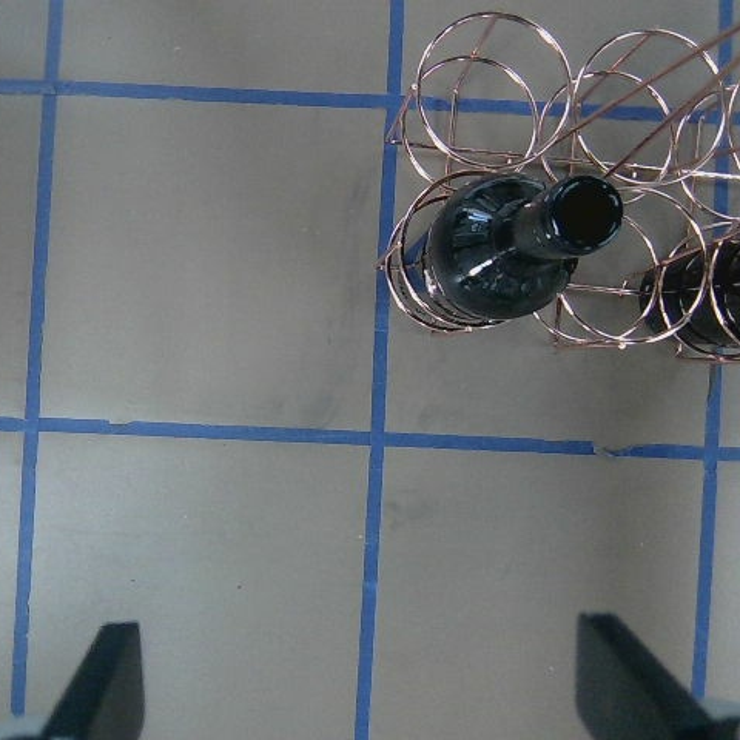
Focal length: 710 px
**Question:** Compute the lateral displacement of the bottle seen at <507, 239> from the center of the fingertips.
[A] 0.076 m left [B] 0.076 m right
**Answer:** [B] 0.076 m right

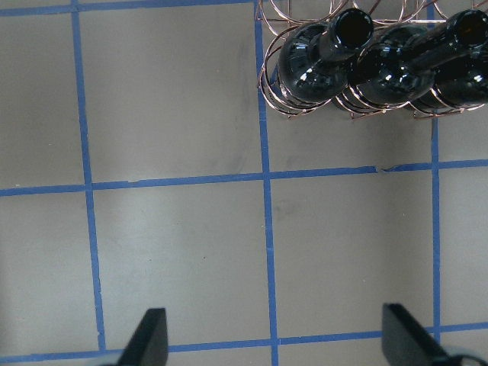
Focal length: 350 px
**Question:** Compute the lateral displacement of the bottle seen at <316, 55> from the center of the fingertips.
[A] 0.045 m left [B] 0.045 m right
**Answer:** [B] 0.045 m right

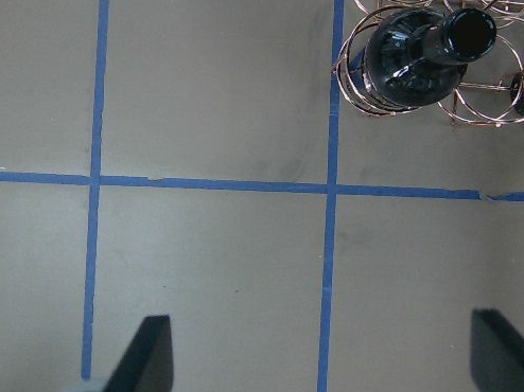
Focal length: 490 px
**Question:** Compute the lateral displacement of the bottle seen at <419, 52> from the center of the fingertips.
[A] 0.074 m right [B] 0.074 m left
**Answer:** [A] 0.074 m right

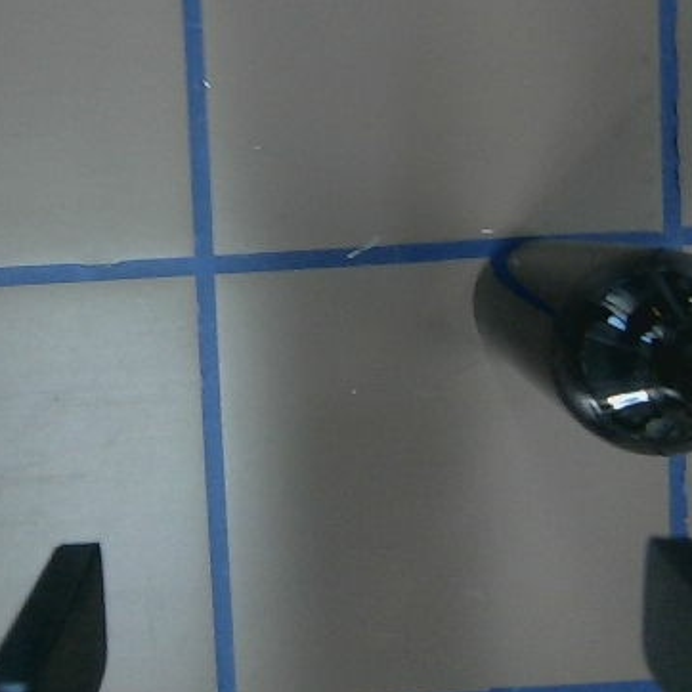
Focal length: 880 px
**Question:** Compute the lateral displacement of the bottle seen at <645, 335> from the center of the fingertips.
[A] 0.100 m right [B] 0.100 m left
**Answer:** [A] 0.100 m right

